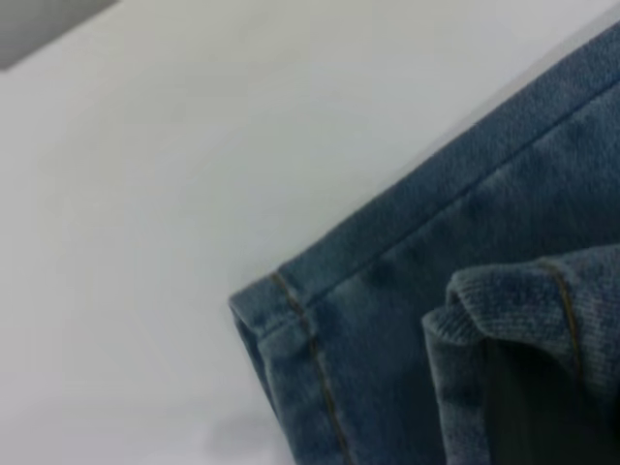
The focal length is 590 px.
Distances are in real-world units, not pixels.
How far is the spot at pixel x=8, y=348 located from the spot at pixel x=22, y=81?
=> About 9.3 cm, straight-line.
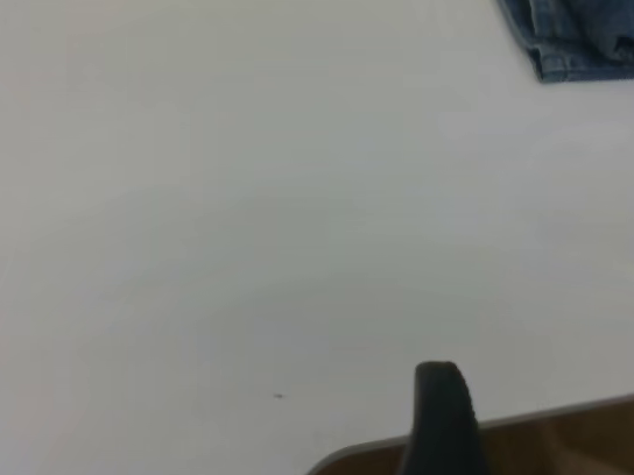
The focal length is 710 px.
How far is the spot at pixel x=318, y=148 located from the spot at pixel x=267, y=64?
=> About 8.1 cm, straight-line.
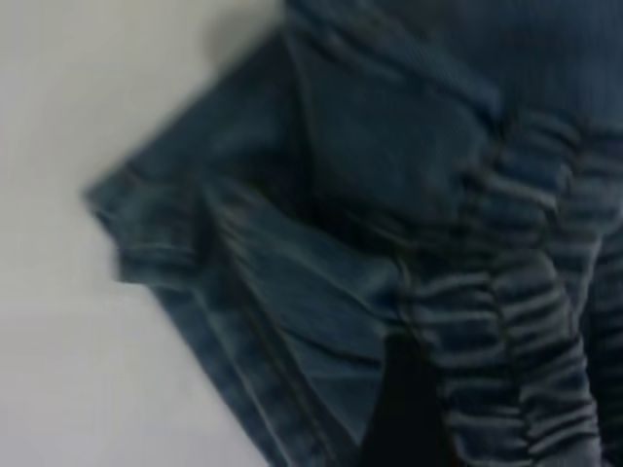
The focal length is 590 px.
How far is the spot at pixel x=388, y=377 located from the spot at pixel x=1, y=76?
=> About 14.7 cm, straight-line.
